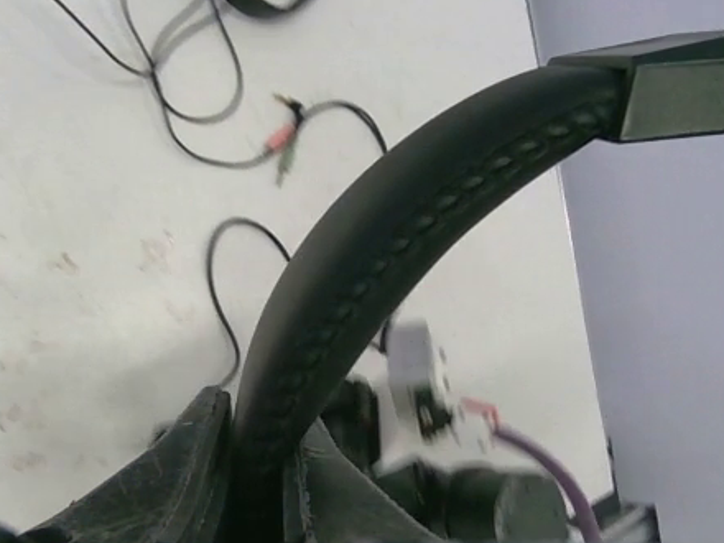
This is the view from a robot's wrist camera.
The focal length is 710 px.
Find the depth of the spot at [208, 301]. No need to be exact. Tell me briefly.
Answer: I'd estimate 54cm.
What depth would a depth sensor at the camera report for the spot at [571, 354]? No need to be exact. Tell me briefly.
Answer: 83cm, roughly.
The spot at [157, 61] vs the spot at [311, 496], which is nearer the lens? Tell me briefly.
Answer: I'd say the spot at [311, 496].
So how far away from us is the spot at [162, 32] in this picture? No need to be exact. Tell me briefly.
Answer: Approximately 54cm.
